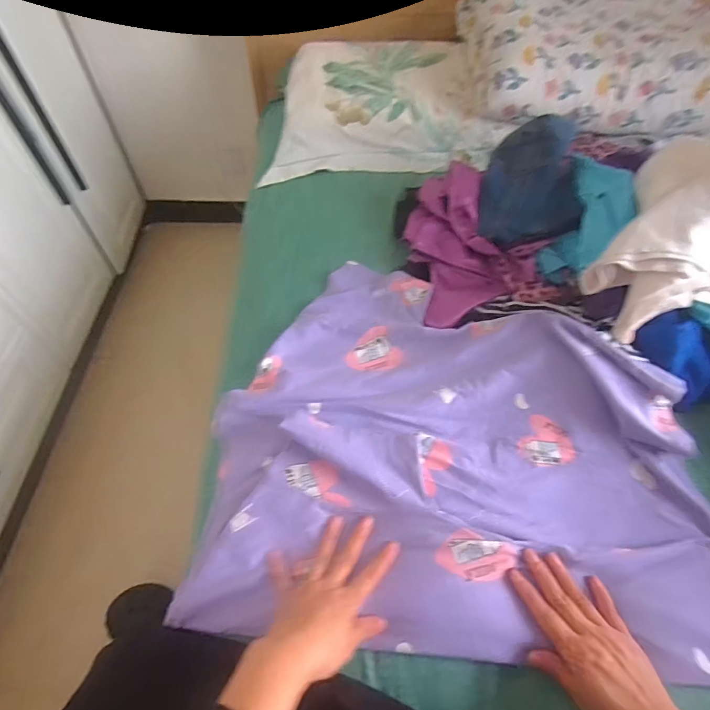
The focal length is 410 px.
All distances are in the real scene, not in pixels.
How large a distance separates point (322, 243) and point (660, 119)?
0.723 metres

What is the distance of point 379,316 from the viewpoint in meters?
0.625

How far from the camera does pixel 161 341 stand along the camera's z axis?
4.056 ft

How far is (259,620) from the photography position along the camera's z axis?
43.5 cm

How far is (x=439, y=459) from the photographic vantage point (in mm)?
508

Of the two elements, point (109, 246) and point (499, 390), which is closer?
point (499, 390)

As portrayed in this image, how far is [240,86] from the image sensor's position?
128.0 cm

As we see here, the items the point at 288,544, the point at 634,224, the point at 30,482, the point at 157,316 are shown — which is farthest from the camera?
the point at 157,316

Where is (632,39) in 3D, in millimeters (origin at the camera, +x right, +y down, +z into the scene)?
(543, -617, 807)

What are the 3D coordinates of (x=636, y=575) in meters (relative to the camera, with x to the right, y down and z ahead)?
(0.296, 0.232, 0.433)

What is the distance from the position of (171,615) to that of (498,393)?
0.456m

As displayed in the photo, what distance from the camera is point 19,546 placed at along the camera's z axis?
902mm

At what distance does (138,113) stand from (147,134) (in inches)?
2.46

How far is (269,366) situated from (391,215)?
1.304 ft

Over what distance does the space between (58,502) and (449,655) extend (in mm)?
965

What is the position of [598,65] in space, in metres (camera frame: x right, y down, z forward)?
(0.474, -0.563, 0.802)

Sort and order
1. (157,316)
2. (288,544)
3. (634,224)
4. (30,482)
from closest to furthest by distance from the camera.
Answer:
(288,544), (634,224), (30,482), (157,316)

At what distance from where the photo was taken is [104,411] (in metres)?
1.100

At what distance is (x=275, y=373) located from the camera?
0.583m

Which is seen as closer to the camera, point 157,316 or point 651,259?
point 651,259

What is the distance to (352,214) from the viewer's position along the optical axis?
0.783m

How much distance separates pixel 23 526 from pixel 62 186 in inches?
33.38

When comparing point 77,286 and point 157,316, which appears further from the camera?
point 157,316
